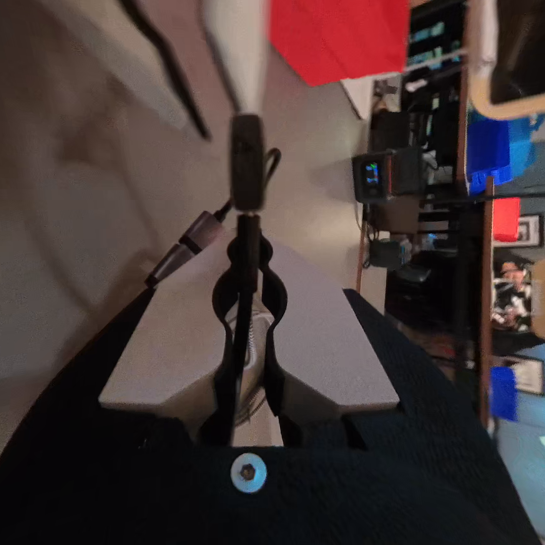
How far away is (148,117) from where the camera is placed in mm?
192

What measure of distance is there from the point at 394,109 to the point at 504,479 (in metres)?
0.756

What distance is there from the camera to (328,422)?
0.064 m

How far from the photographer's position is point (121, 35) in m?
0.066

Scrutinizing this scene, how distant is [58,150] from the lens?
151 mm

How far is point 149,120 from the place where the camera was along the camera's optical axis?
193 mm

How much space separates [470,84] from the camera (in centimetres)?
42.8

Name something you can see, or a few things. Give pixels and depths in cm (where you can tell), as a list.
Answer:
- dark hub [246,165]: 8.0 cm
- black USB-C cable [248,248]

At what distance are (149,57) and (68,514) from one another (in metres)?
0.090

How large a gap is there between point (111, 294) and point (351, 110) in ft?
1.474

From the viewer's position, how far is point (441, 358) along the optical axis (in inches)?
101.18

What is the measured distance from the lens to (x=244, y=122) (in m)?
0.081

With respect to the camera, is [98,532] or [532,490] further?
[532,490]

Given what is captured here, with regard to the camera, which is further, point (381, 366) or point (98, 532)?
point (381, 366)

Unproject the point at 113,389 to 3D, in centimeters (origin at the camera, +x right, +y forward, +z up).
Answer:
(-3.5, 6.6, -2.5)

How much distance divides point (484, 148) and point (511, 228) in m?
0.443

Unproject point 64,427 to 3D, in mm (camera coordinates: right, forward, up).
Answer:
(-41, 59, -30)

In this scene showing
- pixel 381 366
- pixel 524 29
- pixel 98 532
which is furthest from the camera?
pixel 524 29
